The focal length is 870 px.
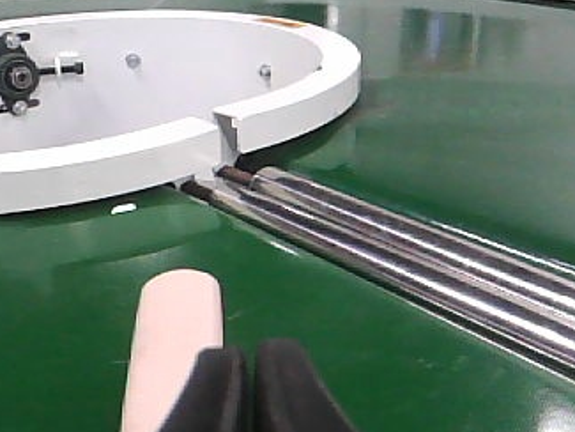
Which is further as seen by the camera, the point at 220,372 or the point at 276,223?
the point at 276,223

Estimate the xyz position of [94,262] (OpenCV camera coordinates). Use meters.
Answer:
(-0.124, 0.031, 0.558)

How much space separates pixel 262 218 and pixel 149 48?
59.3cm

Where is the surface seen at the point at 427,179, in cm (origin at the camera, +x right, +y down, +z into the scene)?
(10.9, -2.8, 68.7)

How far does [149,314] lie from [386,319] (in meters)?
0.154

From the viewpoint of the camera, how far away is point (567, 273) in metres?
0.540

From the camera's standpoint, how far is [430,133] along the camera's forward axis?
0.793m

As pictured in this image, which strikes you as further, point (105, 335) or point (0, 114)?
point (0, 114)

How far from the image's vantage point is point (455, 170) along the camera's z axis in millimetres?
704

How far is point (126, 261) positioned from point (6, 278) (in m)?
0.076

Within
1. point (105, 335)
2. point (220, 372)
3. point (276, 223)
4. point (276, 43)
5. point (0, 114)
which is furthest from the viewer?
point (0, 114)

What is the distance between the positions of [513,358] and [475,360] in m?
0.020

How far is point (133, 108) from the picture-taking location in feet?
3.811

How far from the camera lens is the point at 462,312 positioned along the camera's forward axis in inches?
19.45

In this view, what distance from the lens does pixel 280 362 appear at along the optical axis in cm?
12.4

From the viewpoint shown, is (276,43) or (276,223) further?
(276,43)

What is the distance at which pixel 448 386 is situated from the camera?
0.428 meters

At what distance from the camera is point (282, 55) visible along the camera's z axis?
103.8 centimetres

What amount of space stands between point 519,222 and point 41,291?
0.323 m

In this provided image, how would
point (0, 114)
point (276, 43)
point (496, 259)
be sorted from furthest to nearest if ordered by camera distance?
point (0, 114), point (276, 43), point (496, 259)

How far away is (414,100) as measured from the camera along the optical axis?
888 mm

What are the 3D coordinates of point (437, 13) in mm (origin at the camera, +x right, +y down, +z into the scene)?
(226, -305, 1314)

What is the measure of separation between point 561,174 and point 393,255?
20.3 cm
